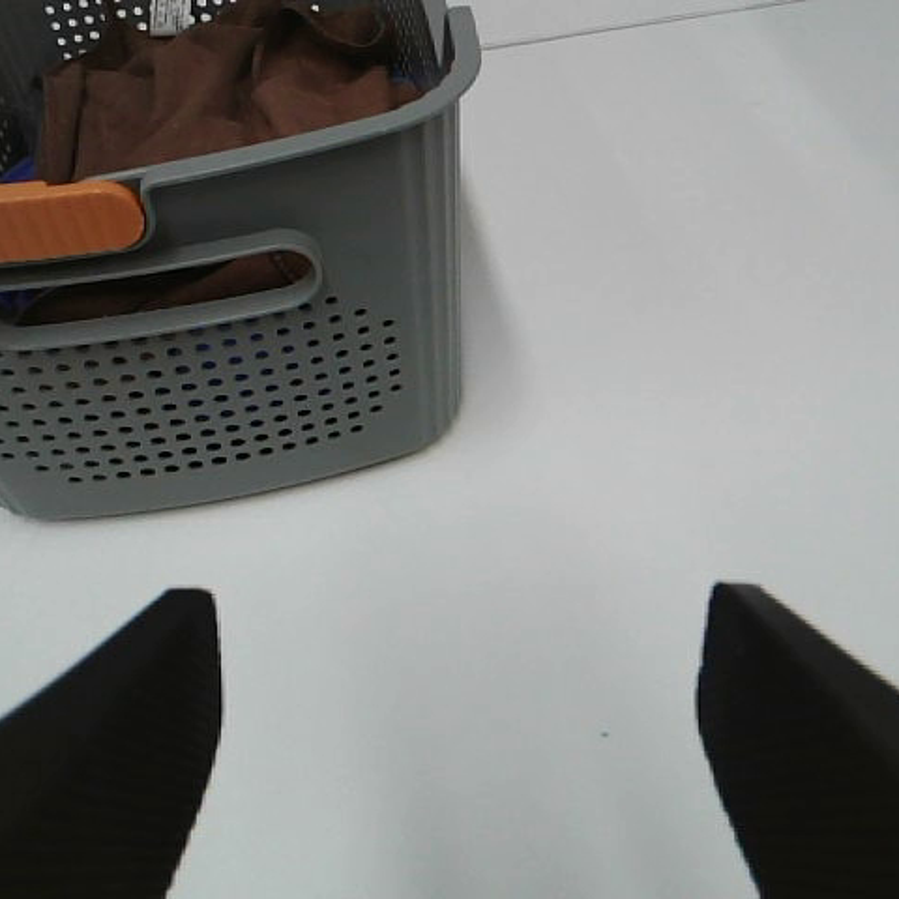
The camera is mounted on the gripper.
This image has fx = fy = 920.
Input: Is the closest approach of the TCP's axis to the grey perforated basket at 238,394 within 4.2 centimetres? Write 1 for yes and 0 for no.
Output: 0
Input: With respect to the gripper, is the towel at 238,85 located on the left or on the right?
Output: left
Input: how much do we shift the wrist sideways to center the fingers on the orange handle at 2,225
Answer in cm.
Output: 13.6 centimetres left
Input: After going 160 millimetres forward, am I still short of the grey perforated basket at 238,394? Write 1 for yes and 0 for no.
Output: 1
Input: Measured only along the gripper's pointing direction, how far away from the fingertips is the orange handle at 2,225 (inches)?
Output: 7.4 inches
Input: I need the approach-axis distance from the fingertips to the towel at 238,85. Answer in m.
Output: 0.426 metres
